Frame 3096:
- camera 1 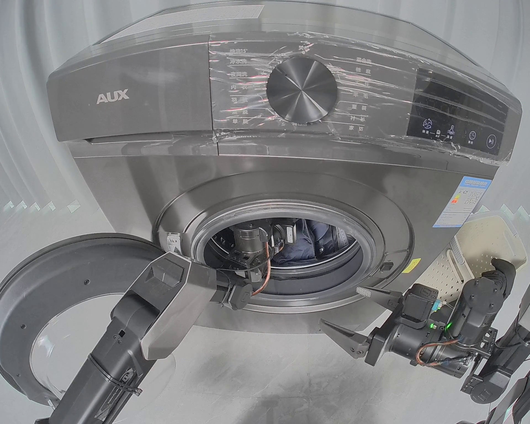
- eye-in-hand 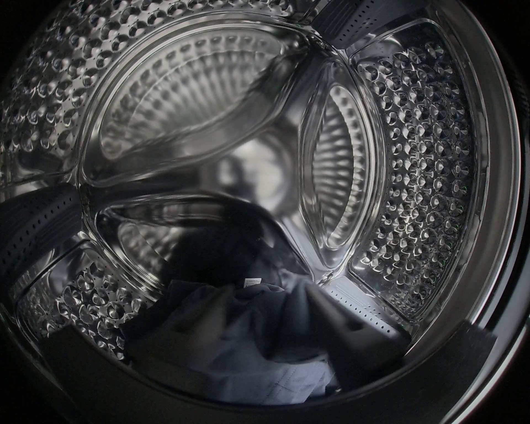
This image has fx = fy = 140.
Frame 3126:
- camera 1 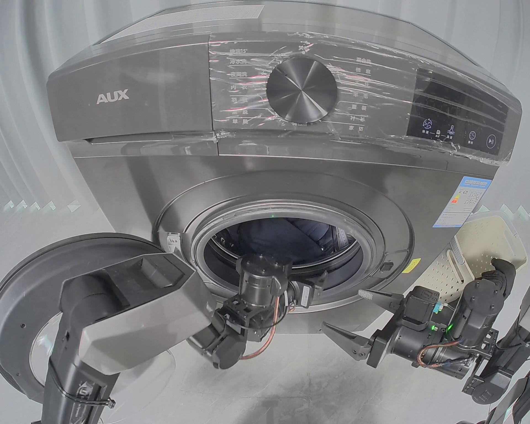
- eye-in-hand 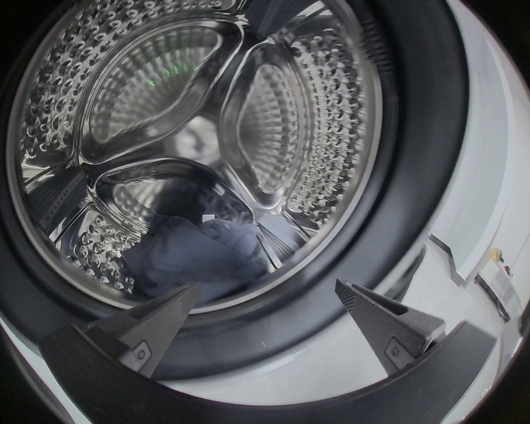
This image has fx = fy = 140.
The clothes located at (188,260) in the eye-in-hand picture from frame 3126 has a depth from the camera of 20 centimetres.
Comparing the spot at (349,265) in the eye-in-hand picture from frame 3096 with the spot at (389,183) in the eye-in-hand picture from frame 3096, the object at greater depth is the spot at (349,265) in the eye-in-hand picture from frame 3096.
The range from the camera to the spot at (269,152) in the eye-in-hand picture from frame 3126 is 31 centimetres.
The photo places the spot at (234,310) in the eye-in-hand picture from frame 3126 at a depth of 14 centimetres.
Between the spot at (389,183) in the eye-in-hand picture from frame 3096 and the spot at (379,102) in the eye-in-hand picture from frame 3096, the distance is 15 centimetres.
